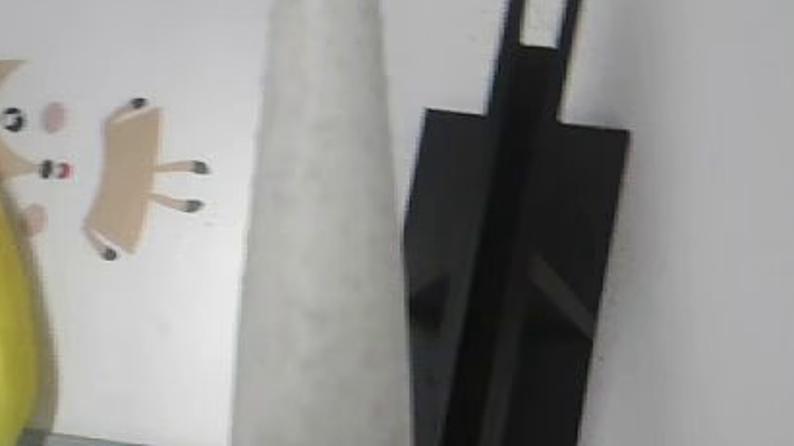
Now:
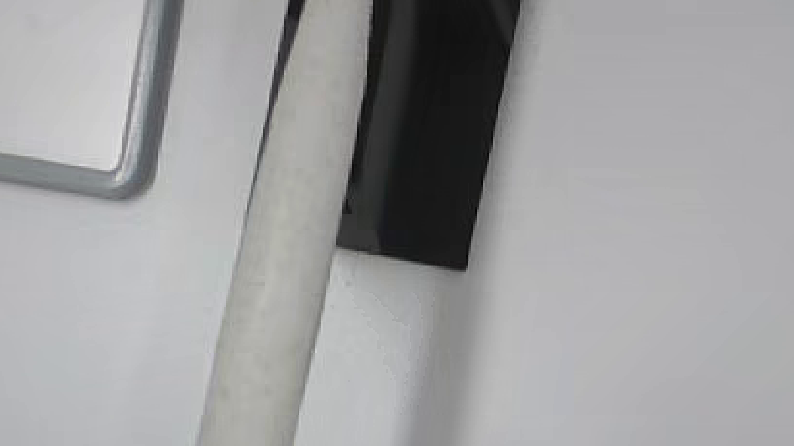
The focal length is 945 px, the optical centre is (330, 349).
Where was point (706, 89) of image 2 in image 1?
[783, 372]
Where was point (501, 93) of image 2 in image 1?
[588, 378]
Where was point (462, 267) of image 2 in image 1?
out of view
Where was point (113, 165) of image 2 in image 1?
out of view
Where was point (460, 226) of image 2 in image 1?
out of view
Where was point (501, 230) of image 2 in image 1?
out of view
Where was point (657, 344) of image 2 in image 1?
out of view
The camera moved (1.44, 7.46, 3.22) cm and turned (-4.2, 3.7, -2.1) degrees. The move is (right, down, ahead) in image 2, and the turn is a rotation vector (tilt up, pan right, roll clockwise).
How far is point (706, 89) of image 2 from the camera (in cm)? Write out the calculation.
Match in image 1: (783, 372)
Lens distortion: small
With the camera's turn undone = (783, 372) rotated by (4.2, -3.7, 2.1) degrees = (710, 318)
Parallax in y = 318 - 89 = 229 px
Pixels from centre = 318 - 349 = -31 px
Depth = (focal length × move down - pixels from centre × move ahead) / parallax = (945 × 7.46 - (-31) × 3.22) / 229 = (7049.7 - (-99.82)) / 229 = 7149.52 / 229 = 31.2 cm
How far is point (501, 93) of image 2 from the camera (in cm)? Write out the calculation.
Match in image 1: (588, 378)
Lens distortion: small
With the camera's turn undone = (588, 378) rotated by (4.2, -3.7, 2.1) degrees = (524, 317)
Parallax in y = 317 - 93 = 224 px
Pixels from centre = 317 - 349 = -32 px
Depth = (focal length × move down - pixels from centre × move ahead) / parallax = (945 × 7.46 - (-32) × 3.22) / 224 = (7049.7 - (-103.04)) / 224 = 7152.74 / 224 = 31.9 cm
